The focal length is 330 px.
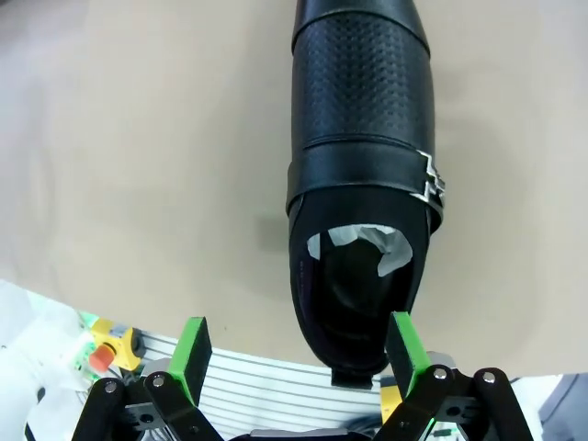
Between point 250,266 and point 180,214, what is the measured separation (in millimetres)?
72

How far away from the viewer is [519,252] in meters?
0.23

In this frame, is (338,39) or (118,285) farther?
(118,285)

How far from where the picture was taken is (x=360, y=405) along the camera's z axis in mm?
501

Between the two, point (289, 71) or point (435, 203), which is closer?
point (435, 203)

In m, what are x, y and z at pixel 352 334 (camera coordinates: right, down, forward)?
(0.031, 0.058, 0.172)

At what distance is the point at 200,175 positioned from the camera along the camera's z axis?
0.808ft

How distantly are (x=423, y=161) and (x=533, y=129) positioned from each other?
0.414ft

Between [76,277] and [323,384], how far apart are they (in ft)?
1.28

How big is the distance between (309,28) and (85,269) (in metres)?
0.32

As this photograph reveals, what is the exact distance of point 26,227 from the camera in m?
0.31

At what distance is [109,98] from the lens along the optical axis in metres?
0.23

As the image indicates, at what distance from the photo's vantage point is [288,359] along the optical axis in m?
0.30

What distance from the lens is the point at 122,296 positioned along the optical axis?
0.31 meters

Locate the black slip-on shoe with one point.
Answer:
(364, 119)

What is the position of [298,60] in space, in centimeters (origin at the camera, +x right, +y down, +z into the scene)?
(0.2, -9.0, 16.6)

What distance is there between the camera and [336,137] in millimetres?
148

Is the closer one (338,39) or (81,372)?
(338,39)
